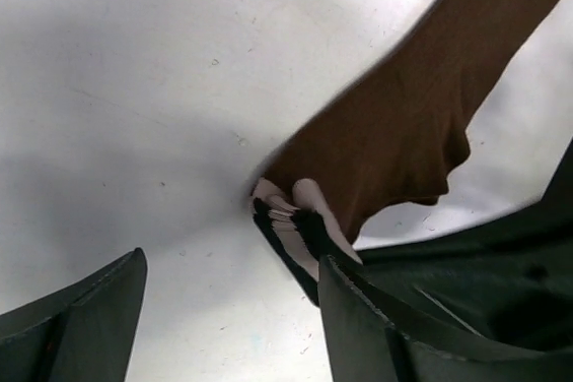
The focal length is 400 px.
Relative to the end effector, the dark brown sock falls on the right.
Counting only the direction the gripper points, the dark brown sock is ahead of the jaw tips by 77 millimeters.
